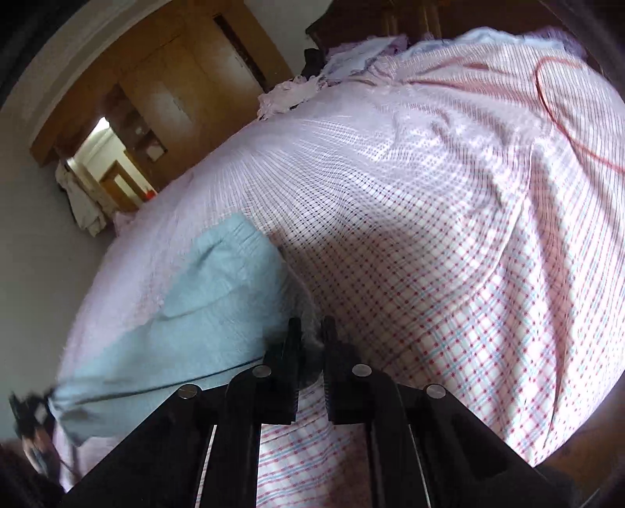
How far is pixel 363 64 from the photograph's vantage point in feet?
2.12

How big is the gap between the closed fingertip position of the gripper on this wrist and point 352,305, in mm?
30

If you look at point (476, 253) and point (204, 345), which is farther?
point (204, 345)

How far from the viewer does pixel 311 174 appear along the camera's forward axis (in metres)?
0.29

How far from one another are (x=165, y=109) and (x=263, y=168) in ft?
7.93

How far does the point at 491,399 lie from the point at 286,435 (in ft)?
0.35

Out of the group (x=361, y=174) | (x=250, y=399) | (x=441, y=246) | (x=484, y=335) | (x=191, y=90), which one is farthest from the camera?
(x=191, y=90)

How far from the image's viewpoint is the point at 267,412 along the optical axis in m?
0.07

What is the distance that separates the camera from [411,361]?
0.10m

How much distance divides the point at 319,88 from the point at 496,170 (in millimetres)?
1037

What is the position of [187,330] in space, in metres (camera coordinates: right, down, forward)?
(-0.116, 0.062, 0.198)

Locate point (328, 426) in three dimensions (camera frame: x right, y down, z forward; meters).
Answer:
(0.009, 0.083, 0.103)

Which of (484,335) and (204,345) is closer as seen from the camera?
(484,335)

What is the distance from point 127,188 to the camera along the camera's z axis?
2335mm

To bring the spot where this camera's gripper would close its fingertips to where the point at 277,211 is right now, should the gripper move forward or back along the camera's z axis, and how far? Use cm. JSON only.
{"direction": "forward", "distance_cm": 13.5}

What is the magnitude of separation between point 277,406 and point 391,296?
9.1cm

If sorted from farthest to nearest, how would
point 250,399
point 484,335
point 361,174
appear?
point 361,174 → point 484,335 → point 250,399

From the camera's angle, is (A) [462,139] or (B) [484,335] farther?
(A) [462,139]

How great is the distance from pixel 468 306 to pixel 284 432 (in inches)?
4.72

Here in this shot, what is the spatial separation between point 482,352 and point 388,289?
0.07 metres

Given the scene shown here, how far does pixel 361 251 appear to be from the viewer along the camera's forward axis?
0.543 ft

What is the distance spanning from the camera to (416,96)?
0.32 m

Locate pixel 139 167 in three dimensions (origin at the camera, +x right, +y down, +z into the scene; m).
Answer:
(-2.041, -1.146, 2.161)

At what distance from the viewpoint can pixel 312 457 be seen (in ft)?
0.31

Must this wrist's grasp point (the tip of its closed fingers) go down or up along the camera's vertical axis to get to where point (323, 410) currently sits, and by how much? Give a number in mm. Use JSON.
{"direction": "down", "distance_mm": 41}

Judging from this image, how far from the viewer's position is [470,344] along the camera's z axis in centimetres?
9.3

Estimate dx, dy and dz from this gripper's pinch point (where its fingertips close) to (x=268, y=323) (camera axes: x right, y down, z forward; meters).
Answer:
(-0.031, 0.005, 0.032)
